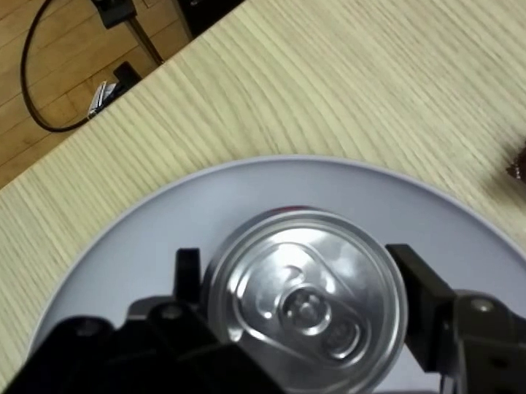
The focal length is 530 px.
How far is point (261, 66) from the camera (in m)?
0.281
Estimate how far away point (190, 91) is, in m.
0.286
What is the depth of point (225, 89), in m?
0.283
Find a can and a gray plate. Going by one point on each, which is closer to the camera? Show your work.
Can: at (306, 302), depth ≈ 15.6 cm
Gray plate: at (195, 211), depth ≈ 27.0 cm
Compare the depths: 15.6 < 27.0
Answer: can
